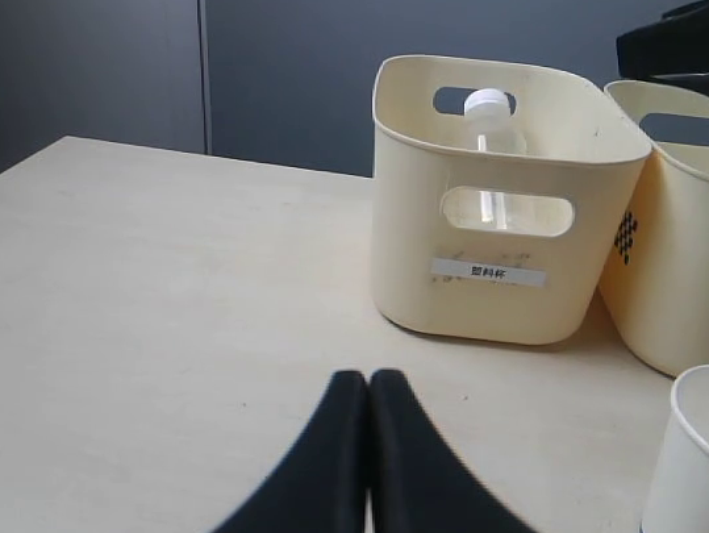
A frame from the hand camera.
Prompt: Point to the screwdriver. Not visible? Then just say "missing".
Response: missing

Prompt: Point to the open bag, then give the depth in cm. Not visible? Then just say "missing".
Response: missing

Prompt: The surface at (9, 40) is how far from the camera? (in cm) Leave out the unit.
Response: 102.2

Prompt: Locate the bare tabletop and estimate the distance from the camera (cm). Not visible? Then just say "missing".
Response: (138, 303), 48.9 cm

